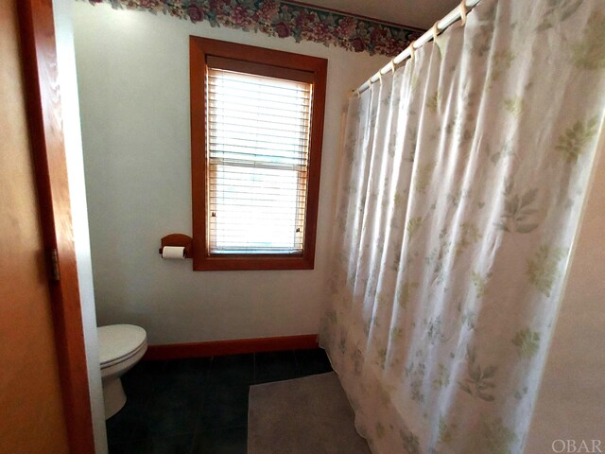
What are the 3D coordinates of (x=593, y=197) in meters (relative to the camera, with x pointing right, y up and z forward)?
(0.59, 0.06, 0.49)

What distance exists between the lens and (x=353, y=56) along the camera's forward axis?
1.66 meters

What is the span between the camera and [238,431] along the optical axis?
129cm

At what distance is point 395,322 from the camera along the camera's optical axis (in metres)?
1.07

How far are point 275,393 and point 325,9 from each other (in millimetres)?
2471

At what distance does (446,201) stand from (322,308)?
4.61 feet

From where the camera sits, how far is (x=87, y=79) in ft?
4.57

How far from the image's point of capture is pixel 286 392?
1.55 m

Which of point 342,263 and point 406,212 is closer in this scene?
point 406,212

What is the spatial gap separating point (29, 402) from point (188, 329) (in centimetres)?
131

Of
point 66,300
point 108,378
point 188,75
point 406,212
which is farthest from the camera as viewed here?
point 188,75

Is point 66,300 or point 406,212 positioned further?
point 406,212

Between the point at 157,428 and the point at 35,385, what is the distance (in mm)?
994

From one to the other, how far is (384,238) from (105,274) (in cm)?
179

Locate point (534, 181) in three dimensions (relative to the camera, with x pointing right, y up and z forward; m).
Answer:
(0.56, 0.11, 0.58)

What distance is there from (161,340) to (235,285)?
2.18ft

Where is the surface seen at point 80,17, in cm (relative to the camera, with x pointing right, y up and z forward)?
(-123, 116, 134)

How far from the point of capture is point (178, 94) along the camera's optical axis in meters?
1.49

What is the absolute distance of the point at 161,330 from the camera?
5.76 ft

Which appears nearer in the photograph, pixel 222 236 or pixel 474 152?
pixel 474 152

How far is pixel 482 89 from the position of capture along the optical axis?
0.74 m

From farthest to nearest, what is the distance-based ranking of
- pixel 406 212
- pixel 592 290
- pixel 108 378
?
pixel 108 378
pixel 406 212
pixel 592 290

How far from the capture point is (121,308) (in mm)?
1673
